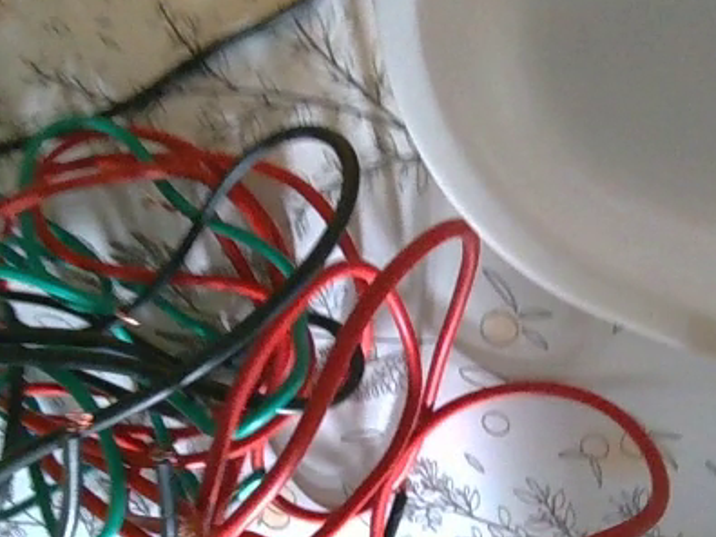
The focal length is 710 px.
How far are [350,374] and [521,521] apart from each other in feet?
0.177

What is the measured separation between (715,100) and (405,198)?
6.8 centimetres

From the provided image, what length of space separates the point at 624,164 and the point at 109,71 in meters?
0.125

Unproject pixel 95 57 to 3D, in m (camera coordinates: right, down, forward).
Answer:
(-0.065, -0.052, 0.183)

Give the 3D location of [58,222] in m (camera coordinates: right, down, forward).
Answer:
(-0.079, -0.012, 0.191)

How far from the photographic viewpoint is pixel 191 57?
17.5 centimetres

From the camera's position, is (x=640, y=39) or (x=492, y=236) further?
(x=640, y=39)

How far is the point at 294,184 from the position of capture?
0.167 metres

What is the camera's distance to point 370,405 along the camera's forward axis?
0.171 meters

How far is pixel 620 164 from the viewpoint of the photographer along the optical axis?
0.149 metres

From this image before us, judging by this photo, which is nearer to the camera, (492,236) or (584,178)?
(492,236)

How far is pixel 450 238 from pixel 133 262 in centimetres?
8.5

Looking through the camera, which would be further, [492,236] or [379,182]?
[379,182]

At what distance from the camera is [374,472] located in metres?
0.158

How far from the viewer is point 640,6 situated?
0.145 metres

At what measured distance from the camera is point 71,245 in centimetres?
18.3

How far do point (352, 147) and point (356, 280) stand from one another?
0.030 meters

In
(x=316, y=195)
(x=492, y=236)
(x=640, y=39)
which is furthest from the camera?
(x=316, y=195)

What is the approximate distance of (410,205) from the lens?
164 millimetres

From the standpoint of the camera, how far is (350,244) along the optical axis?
0.542 ft

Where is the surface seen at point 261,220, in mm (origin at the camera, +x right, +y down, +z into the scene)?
(-22, -11, 169)

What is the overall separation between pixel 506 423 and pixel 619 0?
0.308ft

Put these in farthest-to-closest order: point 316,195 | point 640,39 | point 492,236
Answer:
1. point 316,195
2. point 640,39
3. point 492,236
